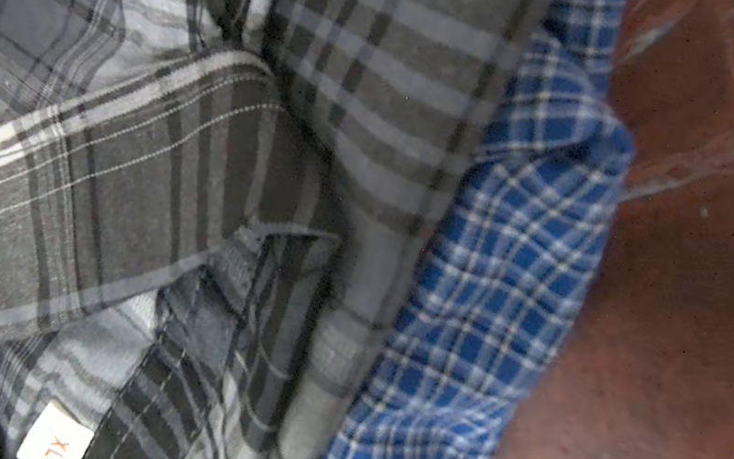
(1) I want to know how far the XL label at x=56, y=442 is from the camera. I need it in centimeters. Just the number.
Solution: 16.5
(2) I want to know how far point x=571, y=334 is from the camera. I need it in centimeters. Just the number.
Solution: 14.3
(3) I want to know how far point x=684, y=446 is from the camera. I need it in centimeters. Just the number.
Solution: 13.7
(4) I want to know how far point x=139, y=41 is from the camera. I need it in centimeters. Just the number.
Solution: 13.8
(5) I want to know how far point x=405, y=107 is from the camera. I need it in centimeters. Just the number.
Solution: 11.9
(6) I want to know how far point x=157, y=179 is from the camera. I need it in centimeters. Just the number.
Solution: 13.1
